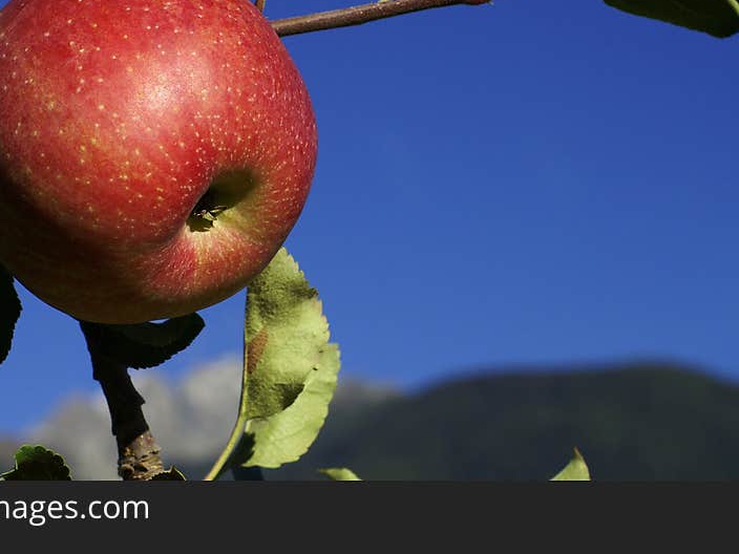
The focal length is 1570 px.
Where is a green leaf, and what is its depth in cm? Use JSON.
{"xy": [281, 368], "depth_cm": 40.3}
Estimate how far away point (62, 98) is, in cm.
30.6
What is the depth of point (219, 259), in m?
0.331
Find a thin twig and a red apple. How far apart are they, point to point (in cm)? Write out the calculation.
Thin twig: pixel (123, 412), depth ≈ 36.4 cm
Red apple: pixel (133, 137), depth ≈ 30.7 cm
Difference in the image plane ≈ 6.2 cm
Depth difference = 36.4 - 30.7 = 5.7 cm
Total distance = sqrt(difference in the image plane^2 + depth difference^2) = sqrt(6.2^2 + 5.7^2) = 8.4 cm
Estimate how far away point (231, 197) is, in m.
0.337
